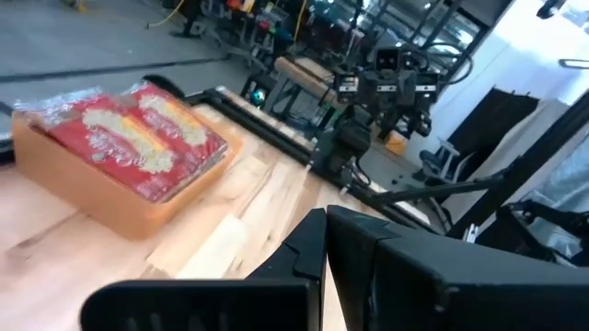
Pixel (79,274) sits 0.29 m from the camera.
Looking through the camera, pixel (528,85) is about 3.13 m away.
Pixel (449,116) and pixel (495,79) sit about 0.59 m from each other.
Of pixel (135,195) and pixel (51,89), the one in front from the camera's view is pixel (135,195).
